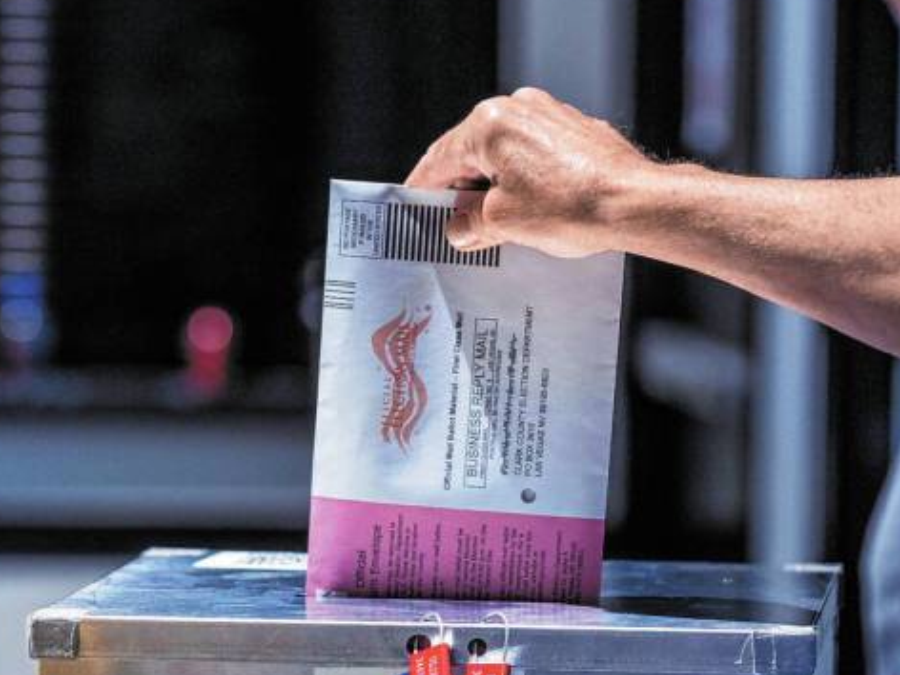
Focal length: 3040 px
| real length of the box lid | 1.5 ft. |
